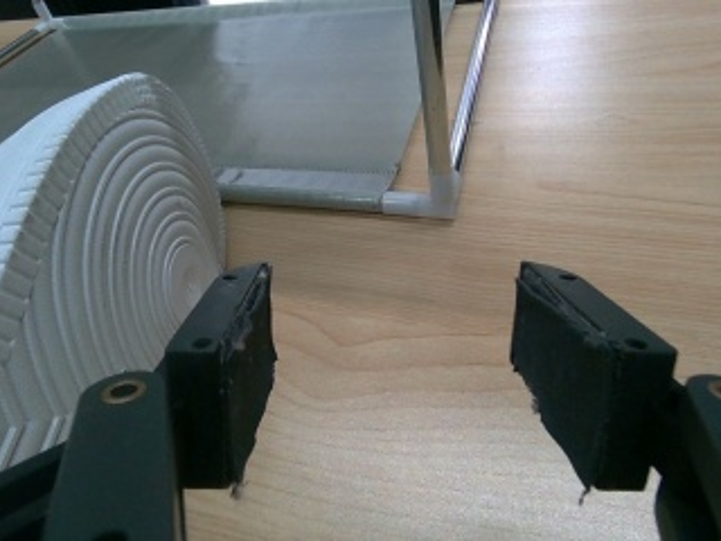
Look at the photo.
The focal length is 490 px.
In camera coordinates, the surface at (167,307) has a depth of 17.6 cm.
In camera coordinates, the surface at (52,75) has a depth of 43.6 cm.
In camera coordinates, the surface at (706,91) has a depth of 27.5 cm.
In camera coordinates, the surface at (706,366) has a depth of 17.4 cm.
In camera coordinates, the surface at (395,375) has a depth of 19.0 cm.
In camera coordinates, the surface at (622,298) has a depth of 19.7 cm.
